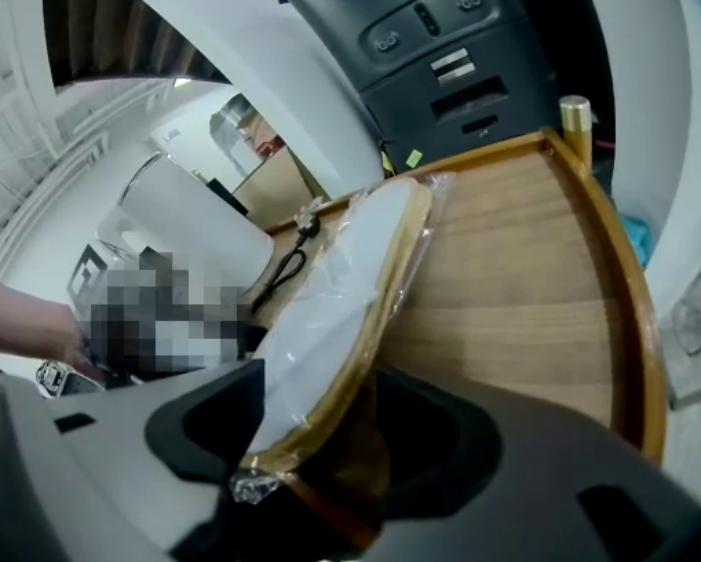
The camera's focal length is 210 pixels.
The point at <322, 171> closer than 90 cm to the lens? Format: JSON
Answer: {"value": true}
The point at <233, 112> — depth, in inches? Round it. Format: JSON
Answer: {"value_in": 48}
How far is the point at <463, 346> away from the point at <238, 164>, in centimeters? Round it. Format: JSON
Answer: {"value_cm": 155}
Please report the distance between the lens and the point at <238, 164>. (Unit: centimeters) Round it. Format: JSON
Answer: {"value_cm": 116}
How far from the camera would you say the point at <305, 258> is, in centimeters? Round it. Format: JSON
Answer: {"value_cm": 27}
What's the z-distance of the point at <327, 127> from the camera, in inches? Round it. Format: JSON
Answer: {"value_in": 23}
